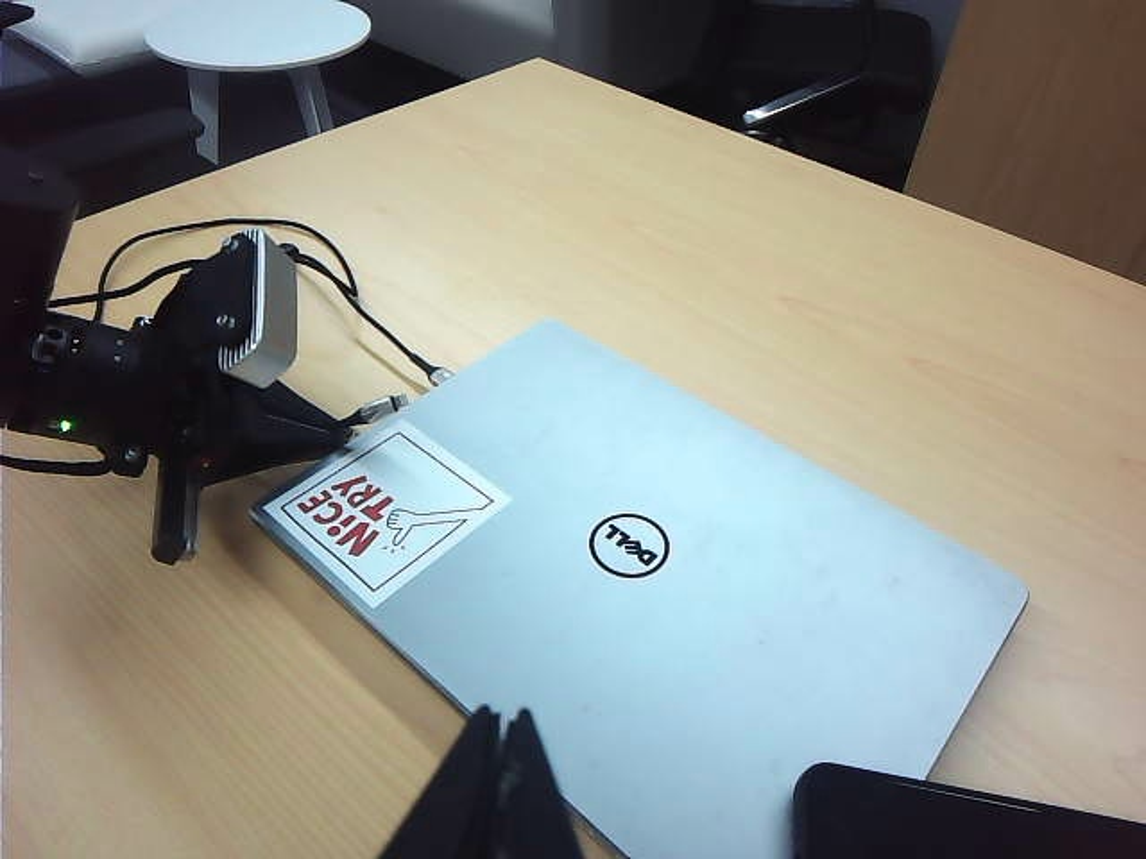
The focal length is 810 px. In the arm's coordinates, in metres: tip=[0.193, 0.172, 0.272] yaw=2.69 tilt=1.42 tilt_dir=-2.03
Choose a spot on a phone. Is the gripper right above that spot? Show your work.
Phone: pixel (853, 813)
Where the gripper would land: below the image
Gap right in the image ≈ 0.124 m
Gap up in the image ≈ 0.095 m
Image right, in the arm's axes = (cos(yaw), sin(yaw)) = (cos(2.69), sin(2.69)) = (-0.900, 0.436)
Image up, in the arm's axes = (-sin(yaw), cos(yaw)) = (-0.436, -0.900)
Move = gap right × image right + gap up × image up = 0.124 × (-0.900, 0.436) + 0.095 × (-0.436, -0.900) = (-0.153, -0.031) m
Goal = tip + move = (0.193, 0.172) + (-0.153, -0.031) = (0.040, 0.141) m
Distance to move = √((-0.153)² + (-0.031)²) = 0.156 m
Lined up (within 0.02 m)? 0.156 ≥ 0.02, so no
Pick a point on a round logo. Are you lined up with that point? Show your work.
Round logo: pixel (627, 541)
Where the gripper would land: below the image
Gap right in the image ≈ 0.043 m
Gap up in the image ≈ 0.226 m
Image right, in the arm's axes = (cos(yaw), sin(yaw)) = (cos(2.69), sin(2.69)) = (-0.900, 0.436)
Image up, in the arm's axes = (-sin(yaw), cos(yaw)) = (-0.436, -0.900)
Move = gap right × image right + gap up × image up = 0.043 × (-0.900, 0.436) + 0.226 × (-0.436, -0.900) = (-0.137, -0.185) m
Goal = tip + move = (0.193, 0.172) + (-0.137, -0.185) = (0.056, -0.013) m
Distance to move = √((-0.137)² + (-0.185)²) = 0.230 m
Lined up (within 0.02 m)? 0.230 ≥ 0.02, so no
